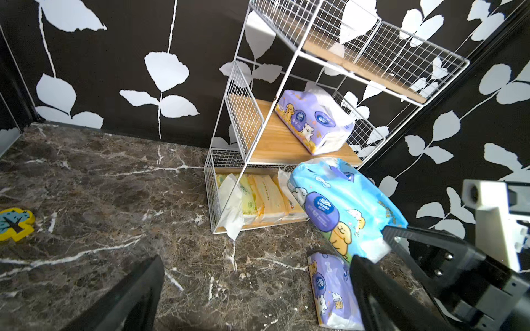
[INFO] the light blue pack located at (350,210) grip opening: 10 centimeters
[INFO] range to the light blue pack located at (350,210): 23 centimeters
